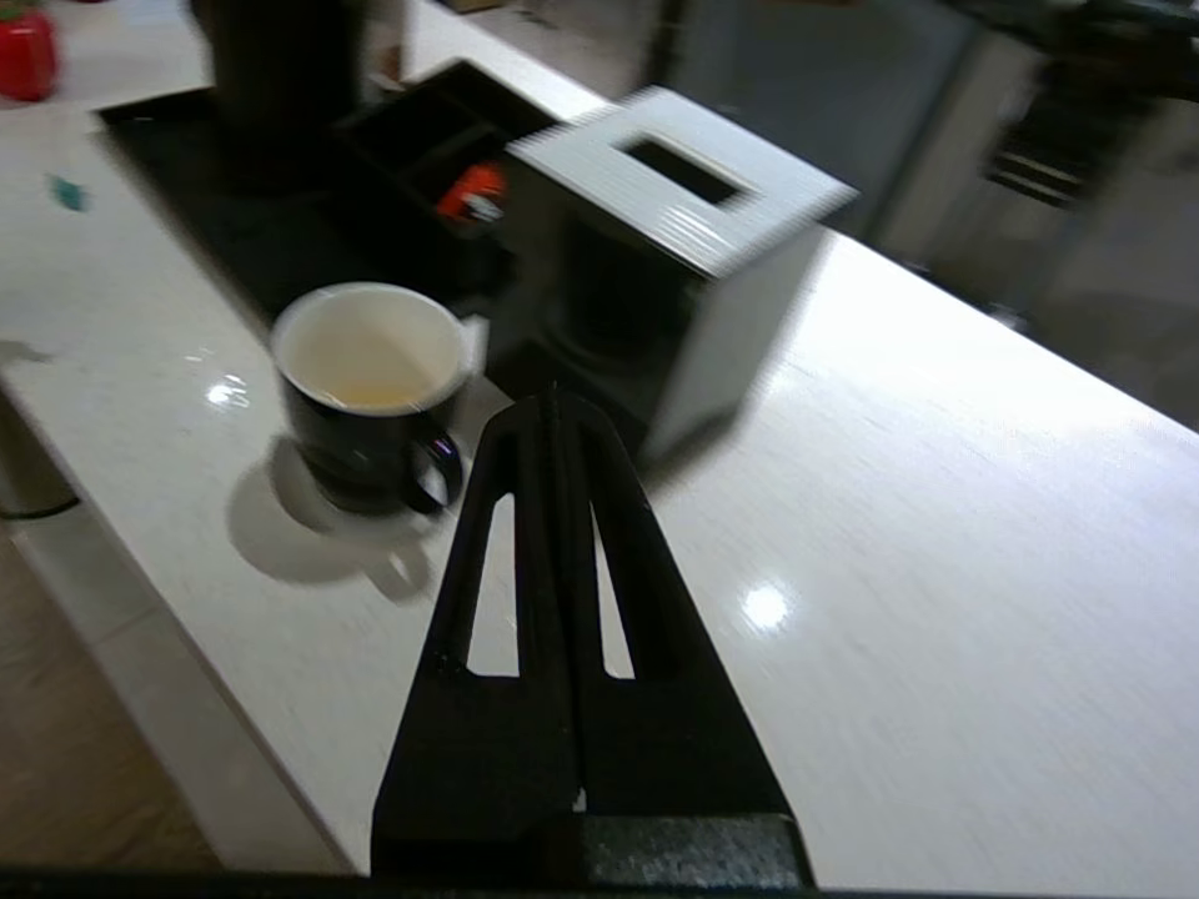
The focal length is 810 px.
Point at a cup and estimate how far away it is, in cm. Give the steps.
Pixel: (369, 347)
Edges: (367, 282), (373, 514)
Span in the image = sqrt((373 - 367)**2 + (514 - 282)**2) = 232 px
Physical span ~ 11.9 cm
Distance from the camera = focal length * physical span / span in the image = 810 * 11.9 / 232 = 41.5 cm
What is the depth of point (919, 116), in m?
1.45
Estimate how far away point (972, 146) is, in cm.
141.9
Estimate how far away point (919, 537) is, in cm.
46.3
